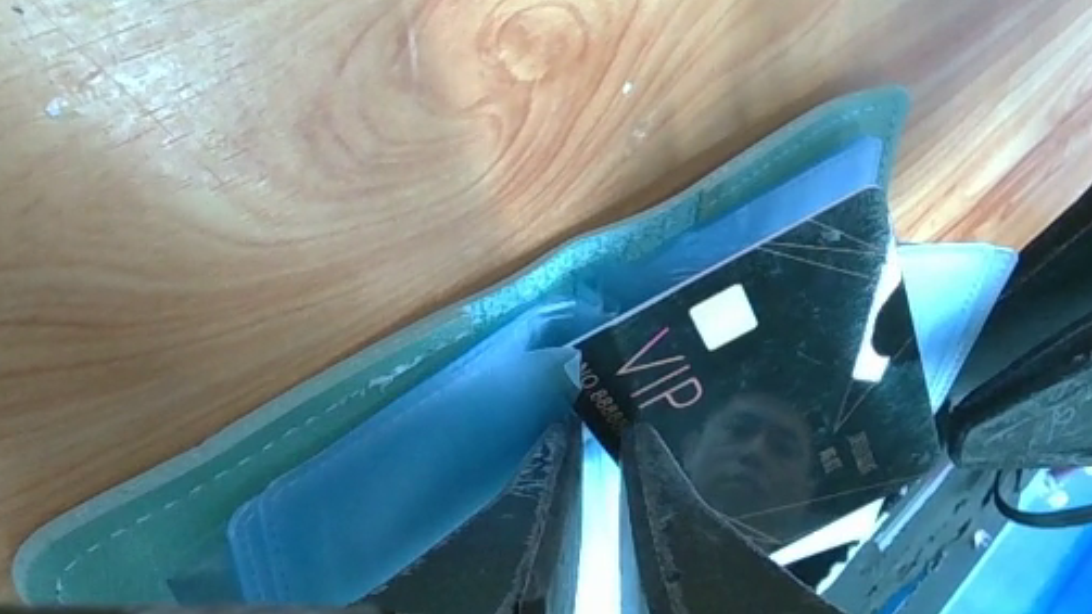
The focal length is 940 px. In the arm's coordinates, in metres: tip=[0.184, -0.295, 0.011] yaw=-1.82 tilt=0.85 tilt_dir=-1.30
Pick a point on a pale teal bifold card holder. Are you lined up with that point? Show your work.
Pale teal bifold card holder: at (131, 549)
Going straight down, the gripper lands at: (565, 423)
Gap right in the picture: about -0.067 m
Gap up in the picture: about 0.017 m, ignoring height (the point only appears below the landing spot because of the viewpoint)
Picture right, in the arm's axes = (cos(yaw), sin(yaw)) = (cos(-1.82), sin(-1.82)) = (-0.247, -0.969)
Picture up, in the arm's axes = (-sin(yaw), cos(yaw)) = (0.969, -0.247)
Move = gap right * picture right + gap up * picture up = -0.067 * (-0.247, -0.969) + 0.017 * (0.969, -0.247) = (0.033, 0.061) m
Target = tip + move = (0.184, -0.295) + (0.033, 0.061) = (0.217, -0.234) m
Length of the move = sqrt(0.033^2 + 0.061^2) = 0.069 m
Lined up (within 0.02 m)? 0.069 >= 0.02, so no
